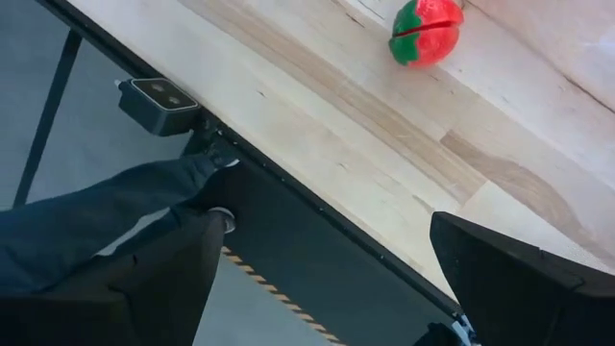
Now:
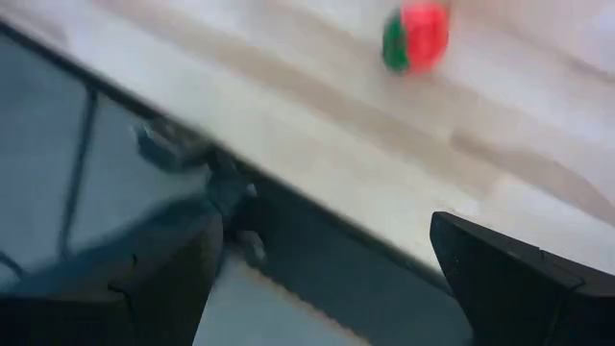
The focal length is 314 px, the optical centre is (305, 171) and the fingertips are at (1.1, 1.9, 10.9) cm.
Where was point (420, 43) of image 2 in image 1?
[431, 38]
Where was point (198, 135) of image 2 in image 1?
[186, 98]
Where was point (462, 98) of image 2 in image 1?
[462, 99]
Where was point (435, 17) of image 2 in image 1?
[450, 13]
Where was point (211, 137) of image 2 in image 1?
[199, 102]
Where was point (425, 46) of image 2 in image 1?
[435, 42]
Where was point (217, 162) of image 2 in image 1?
[202, 129]
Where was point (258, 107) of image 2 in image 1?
[254, 78]
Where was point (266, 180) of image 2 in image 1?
[250, 154]
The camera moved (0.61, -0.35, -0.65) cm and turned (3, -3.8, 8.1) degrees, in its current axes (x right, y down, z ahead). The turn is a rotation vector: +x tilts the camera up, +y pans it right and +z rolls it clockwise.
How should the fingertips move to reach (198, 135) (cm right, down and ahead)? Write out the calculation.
Match in image 1: (186, 98)
Lens distortion: small
Corrected for the turn = (186, 98) rotated by (-3, 3.8, -8.1) degrees = (203, 132)
Parallax in x = 203 - 198 = 5 px, too small to triangulate
Depth ≈ 29.2 cm
Right of the camera = (x - centre x) * depth / focal length = (198 - 305) * 29.2 / 314 = -10.0 cm
Down from the camera = (y - centre y) * depth / focal length = (135 - 171) * 29.2 / 314 = -3.3 cm
From the fingertips = (right, down, depth) - fingertips = (-10.0, -3.3, 29.2) - (1.1, 1.9, 10.9) = (-11.1, -5.2, 18.3) cm
Would closing now pinch that exact spot? no
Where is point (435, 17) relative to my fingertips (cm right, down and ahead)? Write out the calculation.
Match in image 1: (450, 13)
Lens distortion: small
Corrected for the turn = (450, 13) rotated by (-3, 3.8, -8.1) degrees = (449, 8)
Parallax in x = 449 - 435 = 14 px
Pixels from centre = 449 - 305 = 144 px
Depth = (focal length * move right - pixels from centre * move ahead) / parallax = (314 * 0.61 - 144 * (-0.65)) / 14 = (191.54 - (-93.6)) / 14 = 285.14 / 14 = 20.4 cm
Right of the camera ≈ 8.6 cm
Down from the camera ≈ -10.1 cm
From the fingertips = (right, down, depth) - fingertips = (8.6, -10.1, 20.4) - (1.1, 1.9, 10.9) = (7.5, -12.0, 9.5) cm
Would closing now pinch that exact spot? no
